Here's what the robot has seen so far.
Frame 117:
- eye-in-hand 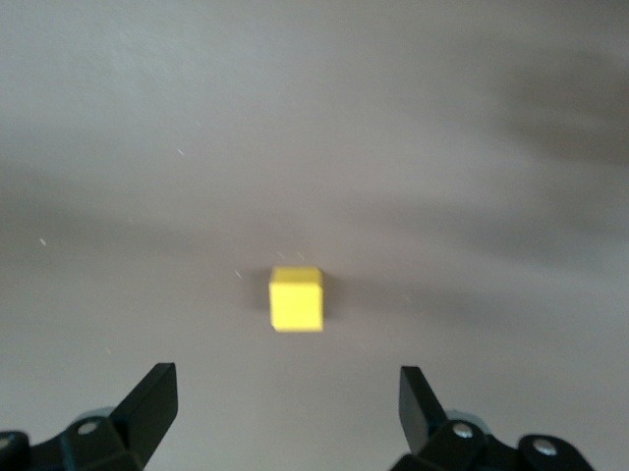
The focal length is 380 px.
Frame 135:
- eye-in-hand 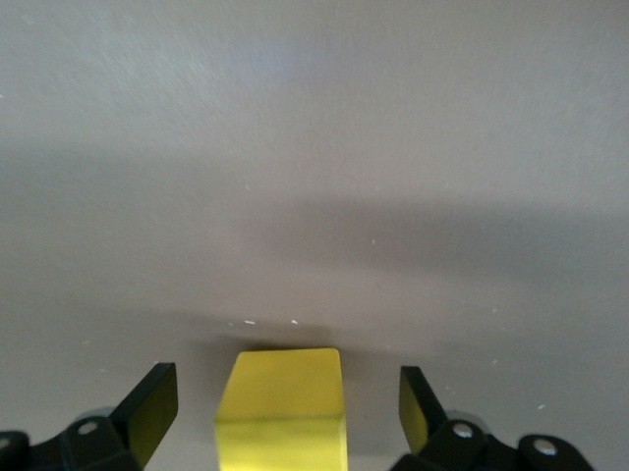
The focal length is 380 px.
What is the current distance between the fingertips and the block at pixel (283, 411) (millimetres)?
22 millimetres
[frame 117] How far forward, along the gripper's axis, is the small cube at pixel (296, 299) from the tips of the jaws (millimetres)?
214 millimetres
